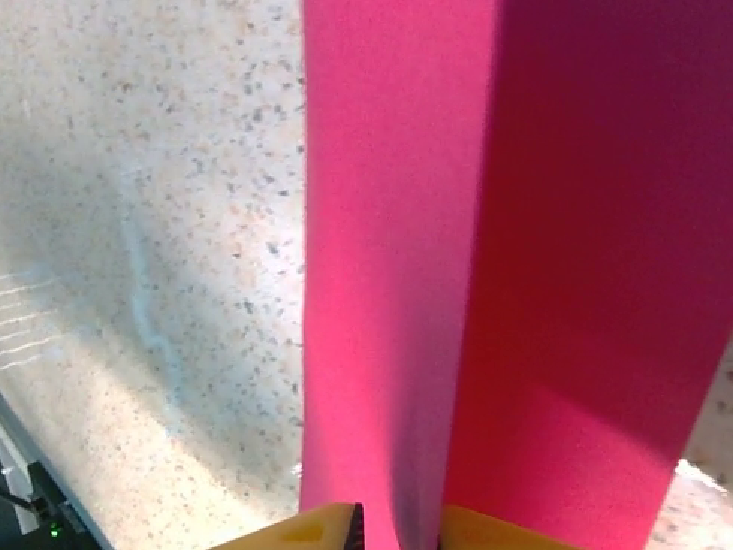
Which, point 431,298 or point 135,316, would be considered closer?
point 431,298

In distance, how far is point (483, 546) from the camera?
0.071 metres

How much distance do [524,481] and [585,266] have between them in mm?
45

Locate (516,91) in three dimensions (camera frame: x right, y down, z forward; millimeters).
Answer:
(24, -29, 93)

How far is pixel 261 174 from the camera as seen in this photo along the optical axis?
160 mm

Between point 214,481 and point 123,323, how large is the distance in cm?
8.6

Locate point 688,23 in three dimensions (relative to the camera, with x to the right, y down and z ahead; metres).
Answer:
(0.041, -0.032, 0.076)

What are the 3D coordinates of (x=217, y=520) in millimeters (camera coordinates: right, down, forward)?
(-64, 106, 248)

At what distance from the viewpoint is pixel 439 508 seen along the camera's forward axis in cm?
7.9

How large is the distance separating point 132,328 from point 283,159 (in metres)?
0.150

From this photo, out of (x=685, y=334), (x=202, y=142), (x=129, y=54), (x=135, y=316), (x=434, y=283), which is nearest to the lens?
(x=685, y=334)

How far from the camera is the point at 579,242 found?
3.63 inches

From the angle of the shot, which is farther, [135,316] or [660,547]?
[135,316]

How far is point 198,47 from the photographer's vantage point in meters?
0.167

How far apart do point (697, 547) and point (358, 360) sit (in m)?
0.079

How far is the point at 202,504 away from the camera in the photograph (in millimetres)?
255

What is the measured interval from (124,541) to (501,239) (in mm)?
380

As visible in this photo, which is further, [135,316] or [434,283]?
[135,316]

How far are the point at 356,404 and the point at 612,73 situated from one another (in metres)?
0.095

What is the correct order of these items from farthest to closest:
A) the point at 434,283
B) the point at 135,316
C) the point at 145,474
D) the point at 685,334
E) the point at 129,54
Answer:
the point at 145,474 > the point at 135,316 > the point at 129,54 > the point at 434,283 > the point at 685,334

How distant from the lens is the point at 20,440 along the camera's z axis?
0.584 m

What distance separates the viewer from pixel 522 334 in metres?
0.103

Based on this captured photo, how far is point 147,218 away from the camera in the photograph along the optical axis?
0.221 meters
